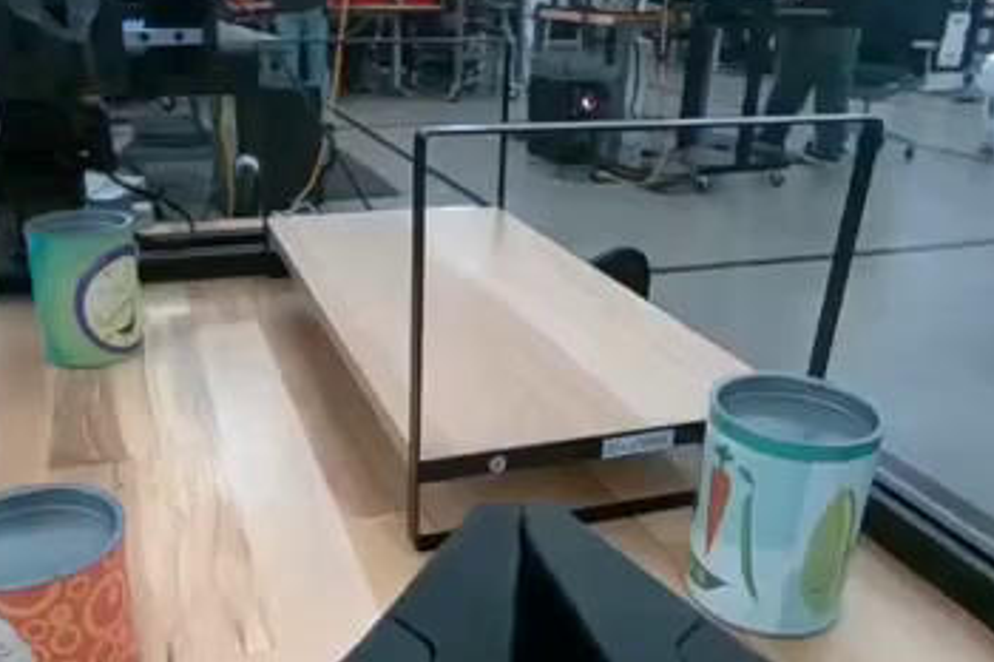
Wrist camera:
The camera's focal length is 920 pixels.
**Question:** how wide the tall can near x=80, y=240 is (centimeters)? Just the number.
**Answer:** 6.2

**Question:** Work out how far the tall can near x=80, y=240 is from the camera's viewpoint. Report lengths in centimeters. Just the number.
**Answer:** 54.5

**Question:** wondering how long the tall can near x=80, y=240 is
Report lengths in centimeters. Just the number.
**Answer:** 9.7

